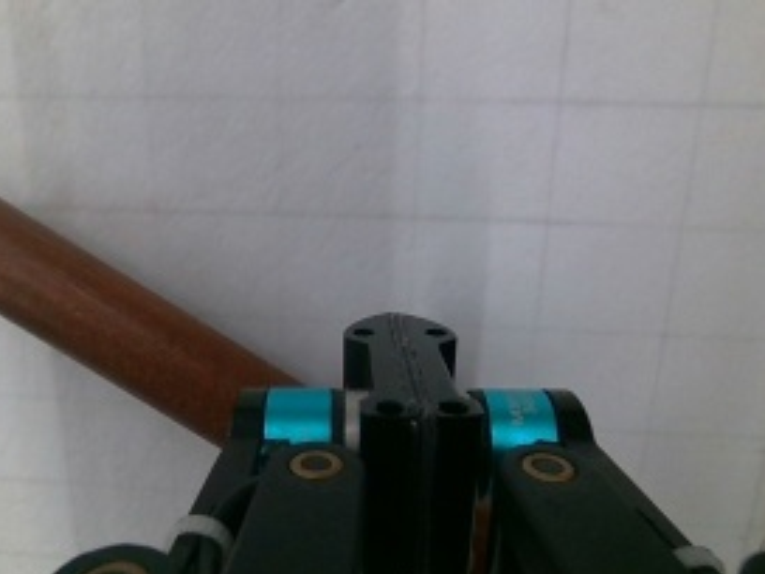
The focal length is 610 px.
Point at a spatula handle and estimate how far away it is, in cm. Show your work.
Pixel: (77, 308)
Opposite edges: (73, 358), (122, 276)
Span in pixels = sqrt((122 - 73)^2 + (358 - 276)^2) = 96 px
Physical span: about 1.7 cm
Depth = focal length * physical span / span in pixels = 610 * 1.7 / 96 = 10.8 cm
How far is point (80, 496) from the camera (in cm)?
13.3
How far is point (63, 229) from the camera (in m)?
0.116
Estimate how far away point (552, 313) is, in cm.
11.4
